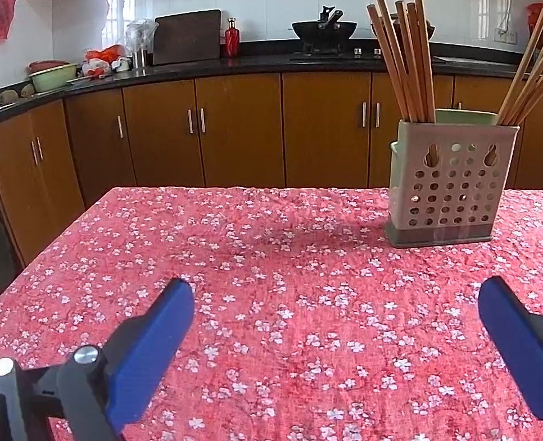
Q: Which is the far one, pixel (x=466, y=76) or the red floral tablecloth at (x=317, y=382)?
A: The farther one is pixel (x=466, y=76).
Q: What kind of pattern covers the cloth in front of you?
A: Floral
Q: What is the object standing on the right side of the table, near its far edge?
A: It's a plastic holder with round holes, with chopsticks standing in it.
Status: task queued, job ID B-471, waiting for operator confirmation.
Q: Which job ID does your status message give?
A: The job ID is B-471.
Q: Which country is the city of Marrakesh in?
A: Marrakesh is in Morocco.
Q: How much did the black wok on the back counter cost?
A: I can't tell what the wok cost from a photo.
